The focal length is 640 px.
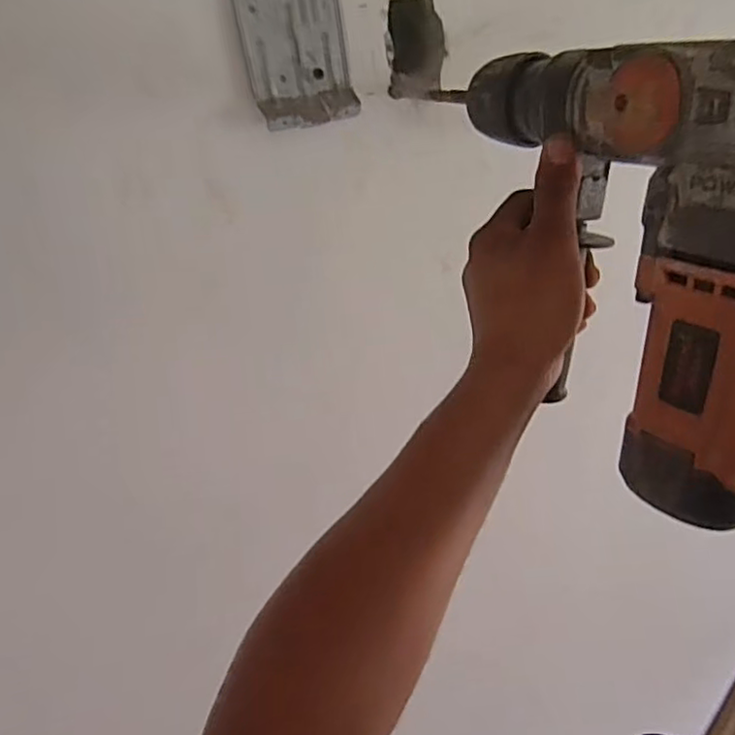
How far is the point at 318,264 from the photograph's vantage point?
1.793ft

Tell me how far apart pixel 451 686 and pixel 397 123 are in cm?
181.8

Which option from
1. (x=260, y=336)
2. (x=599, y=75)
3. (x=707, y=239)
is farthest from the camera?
(x=260, y=336)

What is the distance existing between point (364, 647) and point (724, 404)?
210mm

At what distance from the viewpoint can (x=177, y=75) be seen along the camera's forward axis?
0.45 metres

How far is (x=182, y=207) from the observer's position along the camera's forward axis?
0.48 metres

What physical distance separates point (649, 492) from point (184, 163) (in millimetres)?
382

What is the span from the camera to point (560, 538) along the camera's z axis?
1850 mm

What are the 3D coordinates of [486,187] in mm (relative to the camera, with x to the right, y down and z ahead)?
(110, -161, 571)

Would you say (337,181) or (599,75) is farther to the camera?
(337,181)

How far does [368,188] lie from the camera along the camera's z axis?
0.55 metres

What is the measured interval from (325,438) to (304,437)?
0.02 meters

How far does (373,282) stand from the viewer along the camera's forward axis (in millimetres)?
572

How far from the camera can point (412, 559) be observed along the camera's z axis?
0.33 m

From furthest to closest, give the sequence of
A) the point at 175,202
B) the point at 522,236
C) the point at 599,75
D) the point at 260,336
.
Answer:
1. the point at 260,336
2. the point at 175,202
3. the point at 522,236
4. the point at 599,75

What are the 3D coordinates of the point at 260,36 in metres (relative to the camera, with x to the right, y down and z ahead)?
(-0.072, -0.231, 0.462)

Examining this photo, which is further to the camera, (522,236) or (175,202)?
(175,202)

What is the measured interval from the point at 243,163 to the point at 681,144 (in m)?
0.32

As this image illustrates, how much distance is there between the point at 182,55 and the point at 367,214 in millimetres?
181

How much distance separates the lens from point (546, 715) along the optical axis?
70.71 inches

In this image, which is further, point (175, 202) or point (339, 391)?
point (339, 391)

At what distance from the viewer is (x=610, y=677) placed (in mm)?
1731

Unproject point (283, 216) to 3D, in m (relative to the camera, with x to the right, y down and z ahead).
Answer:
(-0.064, -0.120, 0.524)
